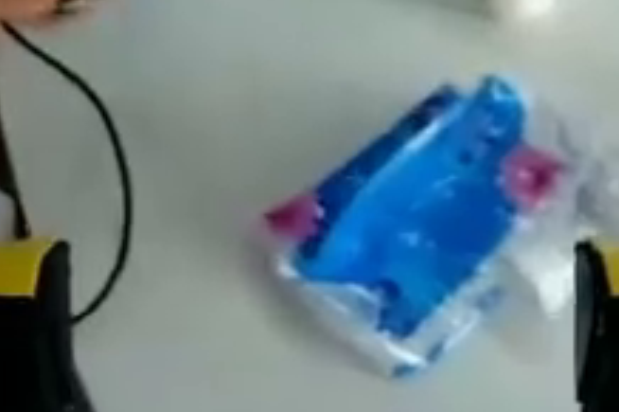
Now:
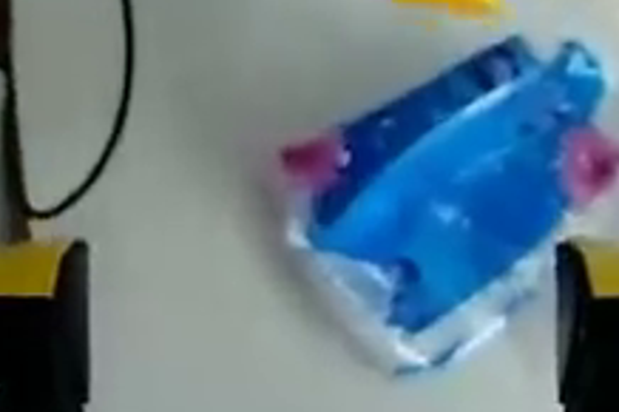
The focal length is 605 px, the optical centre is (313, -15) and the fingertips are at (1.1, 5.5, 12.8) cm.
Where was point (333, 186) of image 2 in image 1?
[314, 234]
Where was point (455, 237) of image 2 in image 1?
[423, 255]
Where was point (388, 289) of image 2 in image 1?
[374, 304]
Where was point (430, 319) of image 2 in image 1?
[414, 323]
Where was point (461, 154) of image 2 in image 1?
[413, 187]
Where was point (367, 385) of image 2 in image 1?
[370, 389]
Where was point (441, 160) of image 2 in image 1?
[397, 194]
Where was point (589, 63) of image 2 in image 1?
[505, 89]
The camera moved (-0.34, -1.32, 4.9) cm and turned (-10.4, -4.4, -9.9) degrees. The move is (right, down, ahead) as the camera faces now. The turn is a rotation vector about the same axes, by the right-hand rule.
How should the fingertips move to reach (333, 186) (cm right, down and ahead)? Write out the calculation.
Match in image 1: (314, 234)
Lens distortion: too large to triangulate
Depth by eye ≈ 21.5 cm
Right of the camera ≈ 0.8 cm
Down from the camera ≈ 7.4 cm
Offset = (right, down, depth) − fingertips = (0.8, 7.4, 21.5) − (1.1, 5.5, 12.8) = (-0.3, 1.9, 8.7) cm
Would the fingertips close on that exact spot? no
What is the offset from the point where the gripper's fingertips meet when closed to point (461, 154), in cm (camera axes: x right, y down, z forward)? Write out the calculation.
Match in image 1: (413, 187)
Lens distortion: small
Corrected for the turn = (413, 187) rotated by (10.4, 4.4, 9.9) degrees = (430, 90)
Shift in y = 90 − 154 = -64 px
Pixels from centre = 90 − (-15) = 105 px
Depth = (focal length × move down − pixels from centre × move ahead) / shift = (605 × (-1.32) − 105 × 4.9) / (-64) = (-798.6 − 514.5) / (-64) = -1313.1 / (-64) = 20.5 cm
Right of the camera ≈ 5.3 cm
Down from the camera ≈ 6.0 cm
Offset = (right, down, depth) − fingertips = (5.3, 6.0, 20.5) − (1.1, 5.5, 12.8) = (4.2, 0.5, 7.7) cm
Would the fingertips close on that exact spot? no
